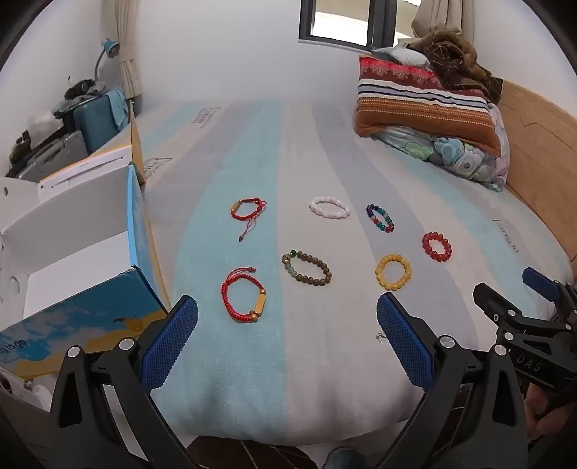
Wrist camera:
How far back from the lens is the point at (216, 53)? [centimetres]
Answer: 86 centimetres.
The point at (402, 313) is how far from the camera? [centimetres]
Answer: 8 centimetres.
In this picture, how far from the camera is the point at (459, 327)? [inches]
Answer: 9 inches.
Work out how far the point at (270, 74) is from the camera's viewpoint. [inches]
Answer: 38 inches.
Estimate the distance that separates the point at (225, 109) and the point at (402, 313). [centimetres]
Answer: 118 centimetres.
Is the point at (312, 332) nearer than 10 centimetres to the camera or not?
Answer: No.
